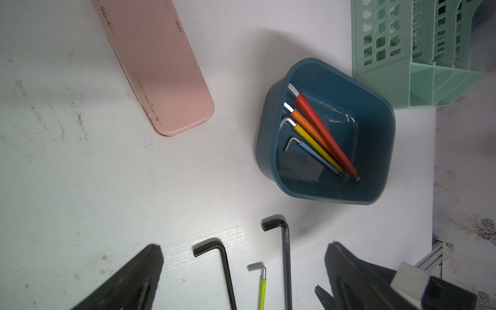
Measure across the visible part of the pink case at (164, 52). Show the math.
True size ≈ 7.0 cm
Opposite edges: (124, 71), (188, 42)
Size in the image = √((188 − 124)² + (71 − 42)²) = 70 px
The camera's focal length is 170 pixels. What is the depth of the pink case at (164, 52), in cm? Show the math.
Depth = focal length × true size / size in the image = 170 × 7.0 / 70 = 17.0 cm
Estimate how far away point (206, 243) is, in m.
0.241
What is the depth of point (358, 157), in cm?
34.1
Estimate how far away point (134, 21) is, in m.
0.166
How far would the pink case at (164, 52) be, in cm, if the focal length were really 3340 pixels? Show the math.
Depth = focal length × true size / size in the image = 3340 × 7.0 / 70 = 334.0 cm
